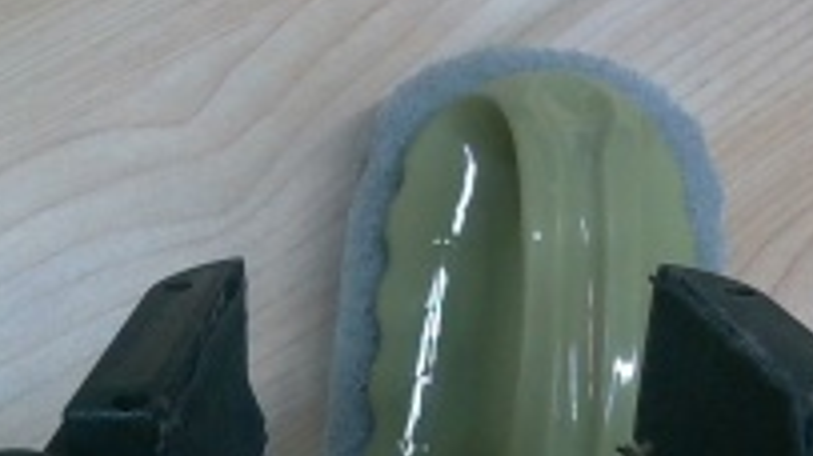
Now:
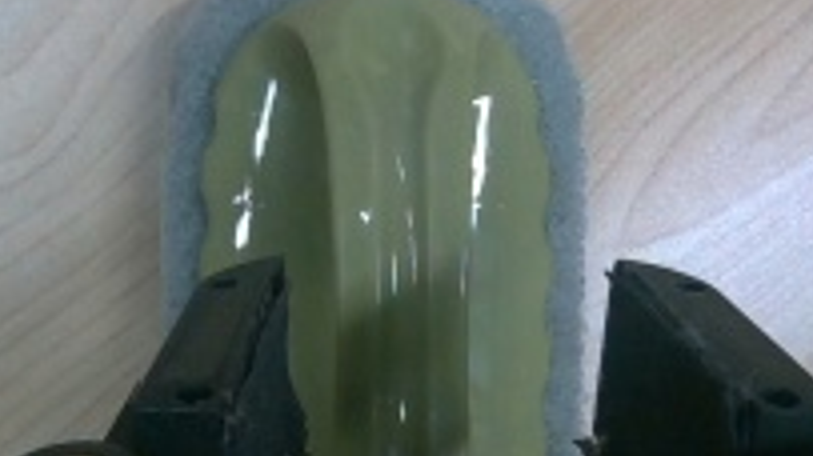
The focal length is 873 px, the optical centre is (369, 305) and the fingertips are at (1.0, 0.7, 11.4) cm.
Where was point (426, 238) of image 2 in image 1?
[605, 259]
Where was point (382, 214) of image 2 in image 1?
[561, 227]
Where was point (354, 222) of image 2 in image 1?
[533, 241]
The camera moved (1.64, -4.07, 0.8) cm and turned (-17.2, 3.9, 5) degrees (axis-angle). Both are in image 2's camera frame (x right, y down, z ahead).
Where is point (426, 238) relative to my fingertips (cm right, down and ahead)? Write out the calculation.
Same point in image 1: (605, 259)
Lens distortion: small
With the camera's turn undone = (605, 259) rotated by (17.2, -3.9, -5) degrees = (538, -33)
Shift in y = -33 - 238 = -271 px
Pixels from centre = -33 - 305 = -338 px
Depth = (focal length × move down - pixels from centre × move ahead) / shift = (873 × (-4.07) - (-338) × 0.8) / (-271) = (-3553.11 - (-270.4)) / (-271) = -3282.71 / (-271) = 12.1 cm
Right of the camera = (x - centre x) × depth / focal length = (426 - 369) × 12.1 / 873 = 0.8 cm
Down from the camera = (y - centre y) × depth / focal length = (238 - 305) × 12.1 / 873 = -0.9 cm
From the fingertips = (right, down, depth) - fingertips = (0.8, -0.9, 12.1) - (1.0, 0.7, 11.4) = (-0.2, -1.6, 0.7) cm
Between the fingers? maybe
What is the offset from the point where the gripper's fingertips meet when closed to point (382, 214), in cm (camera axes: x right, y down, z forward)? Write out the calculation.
Same point in image 1: (561, 227)
Lens distortion: small
With the camera's turn undone = (561, 227) rotated by (17.2, -3.9, -5) degrees = (492, -66)
Shift in y = -66 - 214 = -280 px
Pixels from centre = -66 - 305 = -371 px
Depth = (focal length × move down - pixels from centre × move ahead) / shift = (873 × (-4.07) - (-371) × 0.8) / (-280) = (-3553.11 - (-296.8)) / (-280) = -3256.31 / (-280) = 11.6 cm
Right of the camera = (x - centre x) × depth / focal length = (382 - 369) × 11.6 / 873 = 0.2 cm
Down from the camera = (y - centre y) × depth / focal length = (214 - 305) × 11.6 / 873 = -1.2 cm
From the fingertips = (right, down, depth) - fingertips = (0.2, -1.2, 11.6) - (1.0, 0.7, 11.4) = (-0.8, -1.9, 0.2) cm
Between the fingers? maybe
